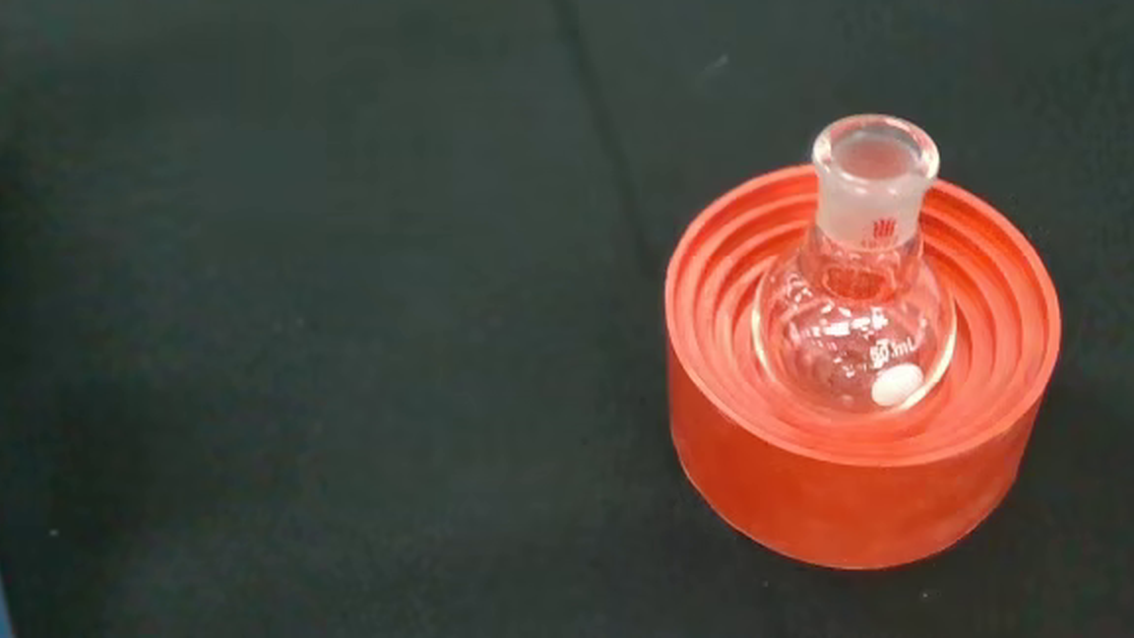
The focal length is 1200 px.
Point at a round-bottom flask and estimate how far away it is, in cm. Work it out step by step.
Position in the image: (857, 302)
Edges: (823, 406), (926, 136)
Size in the image = √((926 - 823)² + (406 - 136)²) = 289 px
Actual size ≈ 6.9 cm
Distance from the camera = focal length × actual size / size in the image = 1200 × 6.9 / 289 = 28.7 cm
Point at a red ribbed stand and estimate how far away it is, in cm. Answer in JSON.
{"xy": [845, 453], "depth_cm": 26.8}
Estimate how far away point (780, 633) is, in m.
0.291
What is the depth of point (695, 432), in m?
0.298
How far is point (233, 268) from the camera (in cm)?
37.8
